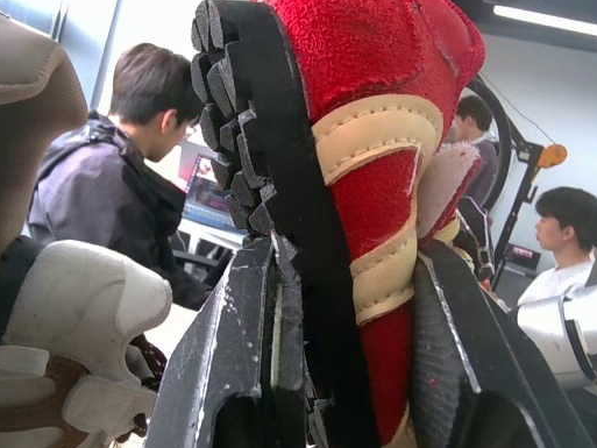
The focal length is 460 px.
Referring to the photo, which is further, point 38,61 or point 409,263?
point 38,61

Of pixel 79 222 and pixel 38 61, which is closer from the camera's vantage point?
pixel 38 61

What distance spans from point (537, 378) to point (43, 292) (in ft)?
0.56

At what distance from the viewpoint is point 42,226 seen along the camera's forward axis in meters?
0.88

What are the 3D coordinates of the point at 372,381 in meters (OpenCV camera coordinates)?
(0.013, 0.027, 0.079)

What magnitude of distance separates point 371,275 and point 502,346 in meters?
0.02

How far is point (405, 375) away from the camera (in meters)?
0.08

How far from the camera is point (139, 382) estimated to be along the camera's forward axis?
19.1 cm

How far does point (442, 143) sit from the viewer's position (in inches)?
3.57

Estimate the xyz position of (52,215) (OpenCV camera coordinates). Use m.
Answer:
(-0.472, -0.017, 0.874)

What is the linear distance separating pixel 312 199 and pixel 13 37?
0.441ft

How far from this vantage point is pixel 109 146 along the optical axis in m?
0.91

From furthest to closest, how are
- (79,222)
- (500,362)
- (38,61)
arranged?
1. (79,222)
2. (38,61)
3. (500,362)

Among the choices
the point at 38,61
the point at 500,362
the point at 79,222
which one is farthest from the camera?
the point at 79,222

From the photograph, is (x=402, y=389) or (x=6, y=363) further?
(x=6, y=363)

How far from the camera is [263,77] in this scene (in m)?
0.08

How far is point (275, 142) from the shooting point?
0.08m

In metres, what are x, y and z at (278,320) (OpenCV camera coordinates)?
(-0.003, 0.014, 0.069)

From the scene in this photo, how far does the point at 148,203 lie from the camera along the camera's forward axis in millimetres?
934

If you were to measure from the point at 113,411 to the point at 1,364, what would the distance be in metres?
0.05

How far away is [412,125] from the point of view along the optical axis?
0.08 metres

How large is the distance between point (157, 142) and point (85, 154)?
0.16 metres

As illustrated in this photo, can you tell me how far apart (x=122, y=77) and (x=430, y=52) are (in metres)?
1.01
